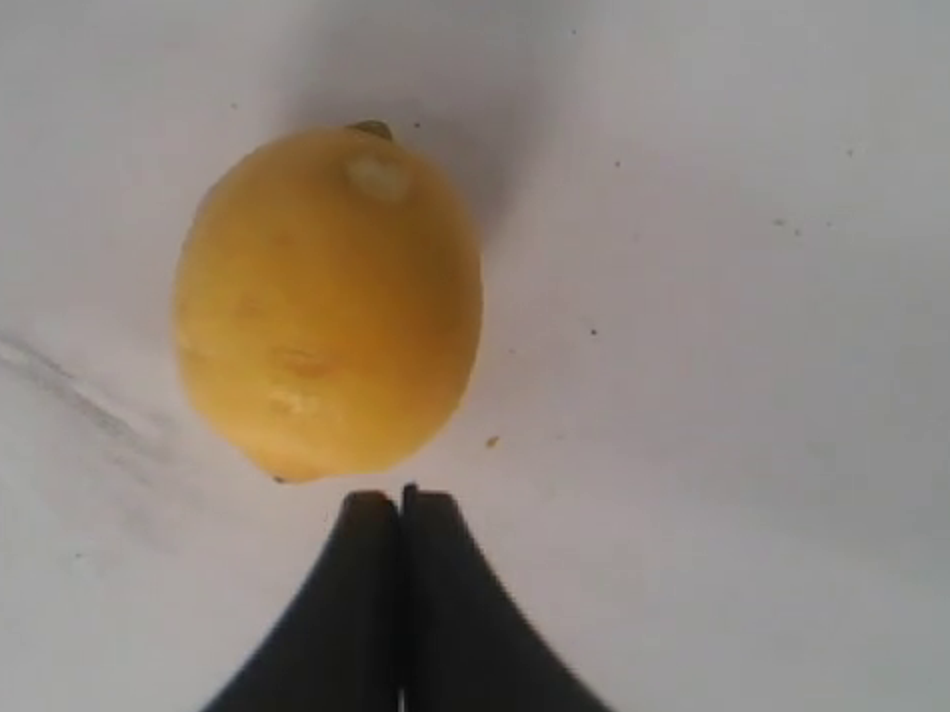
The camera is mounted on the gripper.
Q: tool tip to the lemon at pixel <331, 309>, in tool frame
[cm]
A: Left by 1.0 centimeters; up by 1.5 centimeters; forward by 4.6 centimeters.
